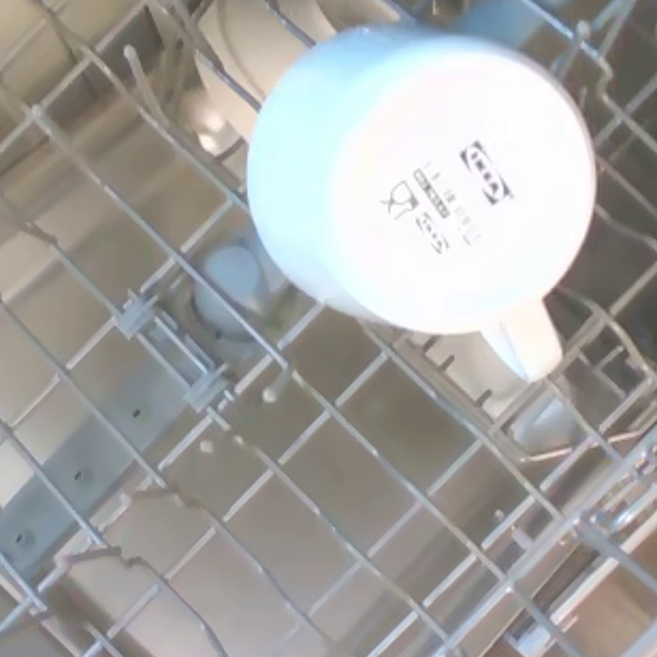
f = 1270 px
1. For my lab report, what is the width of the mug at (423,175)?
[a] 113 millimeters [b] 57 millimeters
a
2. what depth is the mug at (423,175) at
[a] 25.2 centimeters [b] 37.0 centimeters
b
